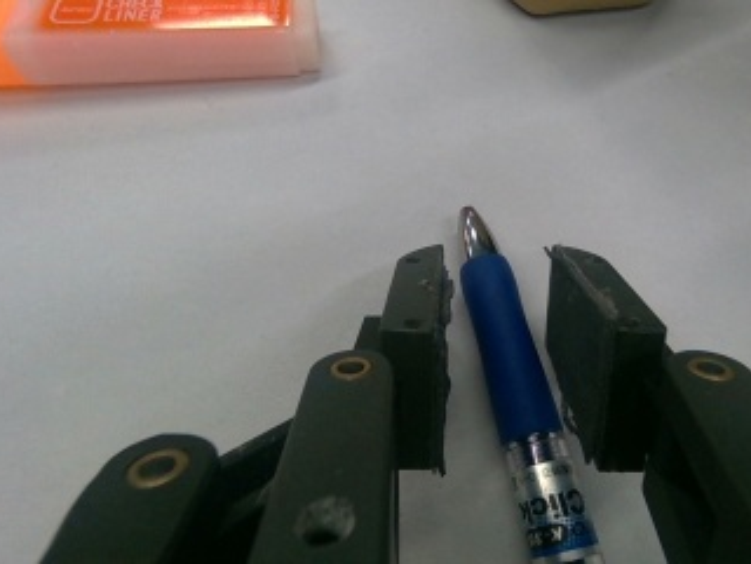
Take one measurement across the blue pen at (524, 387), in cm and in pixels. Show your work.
True size ≈ 1.1 cm
Edges: (492, 397), (546, 381)
Size in pixels = √((546 - 492)² + (397 - 381)²) = 56 px
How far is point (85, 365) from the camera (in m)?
0.105
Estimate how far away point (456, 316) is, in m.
0.113
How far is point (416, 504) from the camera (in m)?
0.093
